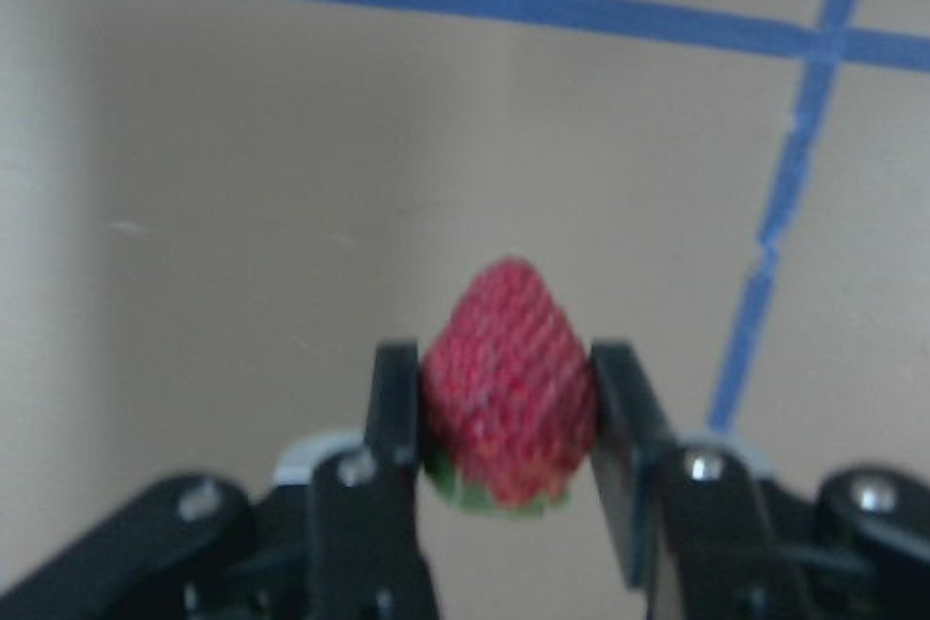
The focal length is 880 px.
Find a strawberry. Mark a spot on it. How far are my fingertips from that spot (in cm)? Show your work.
Where the fingertips would meet: pixel (506, 400), depth ≈ 15.9 cm
Strawberry: pixel (506, 372), depth ≈ 13.7 cm
Forward = object depth − fingertip depth = 13.7 − 15.9 = -2.2 cm
Right of the fingertips ≈ -0.2 cm
Down from the fingertips ≈ -1.0 cm
Distance = √(forward² + right² + down²) = √((-2.2)² + (-0.2)² + (-1.0)²) = 2.4 cm
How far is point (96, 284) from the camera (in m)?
0.24
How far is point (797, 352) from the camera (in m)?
0.26
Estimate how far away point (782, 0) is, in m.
0.22
